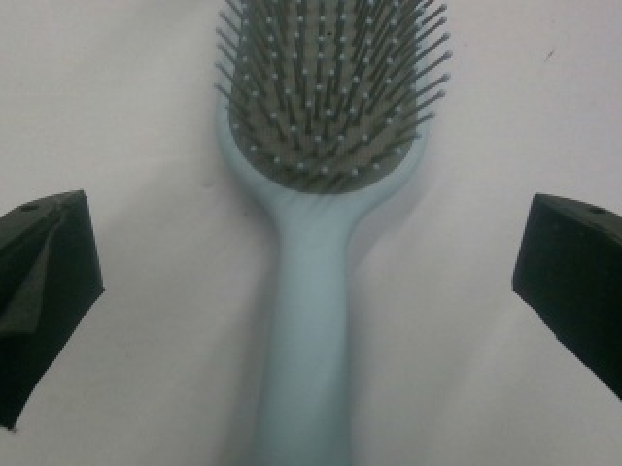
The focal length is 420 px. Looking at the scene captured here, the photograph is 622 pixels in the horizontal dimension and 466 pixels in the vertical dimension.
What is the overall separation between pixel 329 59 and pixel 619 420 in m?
0.139

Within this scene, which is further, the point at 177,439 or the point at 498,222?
the point at 498,222

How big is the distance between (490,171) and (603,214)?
79 mm

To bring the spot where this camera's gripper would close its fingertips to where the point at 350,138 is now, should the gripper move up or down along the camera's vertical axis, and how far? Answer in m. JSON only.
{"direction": "up", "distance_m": 0.023}

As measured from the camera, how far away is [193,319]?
136mm

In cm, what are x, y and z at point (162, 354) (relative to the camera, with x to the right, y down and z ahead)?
(-4.8, 3.9, 13.2)

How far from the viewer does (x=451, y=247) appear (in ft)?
0.484

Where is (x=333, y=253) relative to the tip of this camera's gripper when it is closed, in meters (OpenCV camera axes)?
(0.008, 0.010, 0.011)

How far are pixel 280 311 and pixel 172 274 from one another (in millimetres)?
47

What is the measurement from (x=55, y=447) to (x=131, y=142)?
10.3 cm

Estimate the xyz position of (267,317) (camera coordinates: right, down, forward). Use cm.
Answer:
(-1.4, 2.8, 13.7)

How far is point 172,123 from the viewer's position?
15.5cm

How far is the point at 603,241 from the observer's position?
7.3 centimetres

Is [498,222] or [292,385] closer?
[292,385]

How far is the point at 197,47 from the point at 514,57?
12.6 centimetres

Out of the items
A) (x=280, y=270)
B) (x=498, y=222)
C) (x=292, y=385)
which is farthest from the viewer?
(x=498, y=222)

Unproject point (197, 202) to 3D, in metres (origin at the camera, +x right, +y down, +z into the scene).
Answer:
(-0.040, -0.011, 0.147)

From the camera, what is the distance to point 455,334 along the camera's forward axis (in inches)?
5.47

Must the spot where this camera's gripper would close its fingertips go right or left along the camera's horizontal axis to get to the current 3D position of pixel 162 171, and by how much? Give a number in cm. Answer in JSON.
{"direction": "left", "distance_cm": 5.2}

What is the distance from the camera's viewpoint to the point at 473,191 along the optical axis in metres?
0.154

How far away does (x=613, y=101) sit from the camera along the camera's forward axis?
0.549ft

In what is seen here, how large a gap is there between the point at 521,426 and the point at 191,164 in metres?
0.138

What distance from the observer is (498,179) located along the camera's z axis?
0.156 m

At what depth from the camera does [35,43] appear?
16.1cm

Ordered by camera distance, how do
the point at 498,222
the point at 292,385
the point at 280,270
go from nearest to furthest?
the point at 292,385, the point at 280,270, the point at 498,222

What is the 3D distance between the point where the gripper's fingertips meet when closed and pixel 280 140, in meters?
0.031

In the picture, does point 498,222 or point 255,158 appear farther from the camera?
point 498,222
